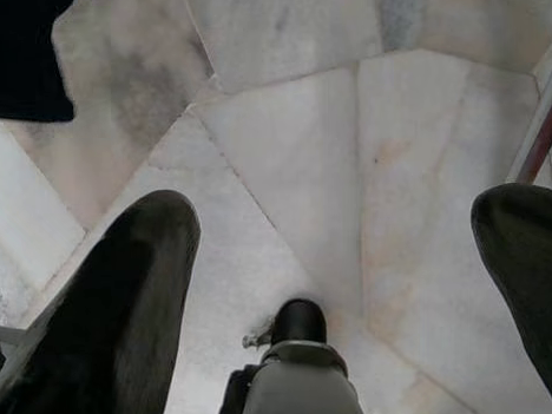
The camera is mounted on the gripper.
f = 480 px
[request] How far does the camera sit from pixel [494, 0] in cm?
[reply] 64.8 cm
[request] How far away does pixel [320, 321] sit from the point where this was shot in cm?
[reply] 62.9 cm
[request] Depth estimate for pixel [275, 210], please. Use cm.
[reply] 66.2 cm
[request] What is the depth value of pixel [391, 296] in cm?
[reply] 64.6 cm
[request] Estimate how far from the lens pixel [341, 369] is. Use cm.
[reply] 38.4 cm
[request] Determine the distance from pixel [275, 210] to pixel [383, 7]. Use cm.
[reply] 32.4 cm
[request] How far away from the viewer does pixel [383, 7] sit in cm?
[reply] 66.1 cm
